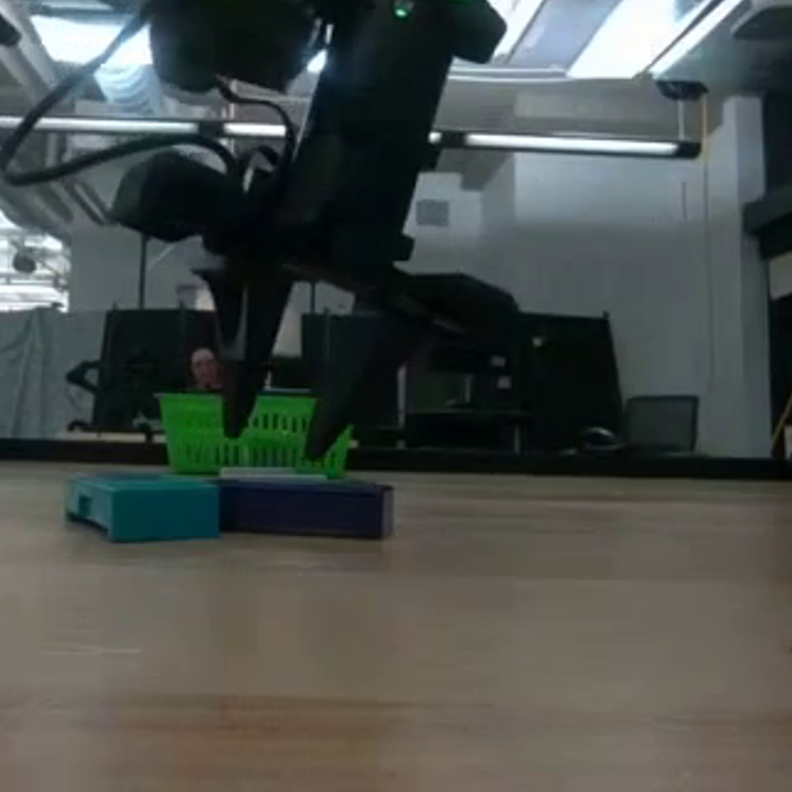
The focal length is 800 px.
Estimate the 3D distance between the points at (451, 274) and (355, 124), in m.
0.08
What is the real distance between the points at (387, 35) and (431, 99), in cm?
3.3
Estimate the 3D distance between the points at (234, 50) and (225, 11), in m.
0.02
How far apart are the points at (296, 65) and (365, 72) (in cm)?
3.9
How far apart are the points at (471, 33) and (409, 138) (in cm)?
6.1
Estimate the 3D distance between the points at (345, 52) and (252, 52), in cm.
4.1
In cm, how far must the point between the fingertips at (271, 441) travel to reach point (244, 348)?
5.2
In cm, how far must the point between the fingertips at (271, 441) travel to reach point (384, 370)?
6.0
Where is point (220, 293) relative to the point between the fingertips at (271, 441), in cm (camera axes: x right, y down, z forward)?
-2.3, -6.6, -0.4
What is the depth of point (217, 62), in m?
0.36
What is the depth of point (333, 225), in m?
0.33
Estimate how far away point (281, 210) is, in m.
0.35
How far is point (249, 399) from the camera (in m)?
0.34
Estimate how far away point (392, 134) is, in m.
0.34
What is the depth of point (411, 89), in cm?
34.3
